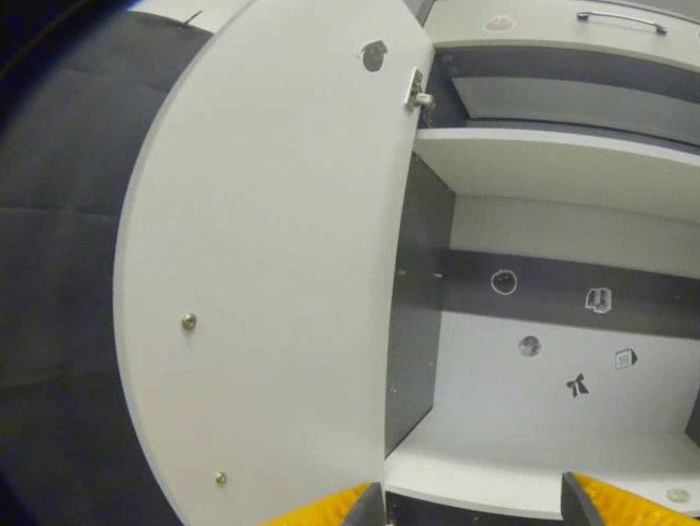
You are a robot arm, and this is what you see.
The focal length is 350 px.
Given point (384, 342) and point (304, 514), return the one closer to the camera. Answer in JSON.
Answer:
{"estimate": "point (304, 514)"}
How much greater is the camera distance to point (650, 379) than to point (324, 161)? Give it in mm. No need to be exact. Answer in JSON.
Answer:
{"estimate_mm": 152}
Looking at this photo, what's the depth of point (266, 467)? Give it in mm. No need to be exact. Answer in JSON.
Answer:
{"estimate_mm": 196}
